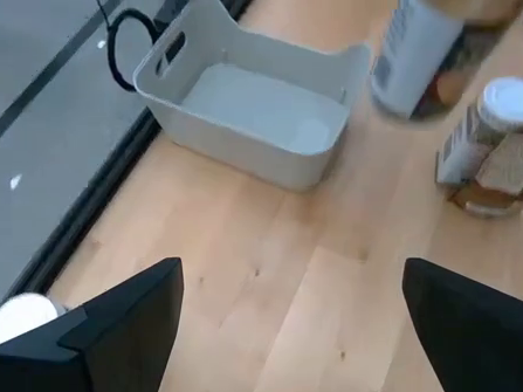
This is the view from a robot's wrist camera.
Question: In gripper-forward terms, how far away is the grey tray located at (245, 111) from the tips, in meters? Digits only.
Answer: 0.336

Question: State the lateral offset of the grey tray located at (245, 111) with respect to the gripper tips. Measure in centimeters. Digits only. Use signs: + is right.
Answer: -2.7

